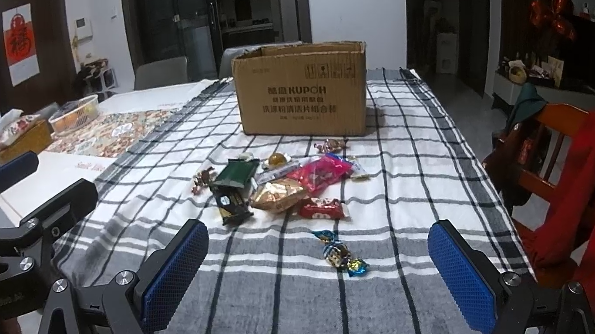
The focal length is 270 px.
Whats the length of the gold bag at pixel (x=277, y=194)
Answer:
Approximately 6.4 centimetres.
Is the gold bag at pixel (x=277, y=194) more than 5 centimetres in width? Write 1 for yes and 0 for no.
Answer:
0
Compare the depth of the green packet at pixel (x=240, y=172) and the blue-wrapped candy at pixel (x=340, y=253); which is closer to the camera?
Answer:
The blue-wrapped candy is nearer.
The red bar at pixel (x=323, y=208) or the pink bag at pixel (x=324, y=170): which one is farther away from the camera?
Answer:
The more distant is the pink bag.
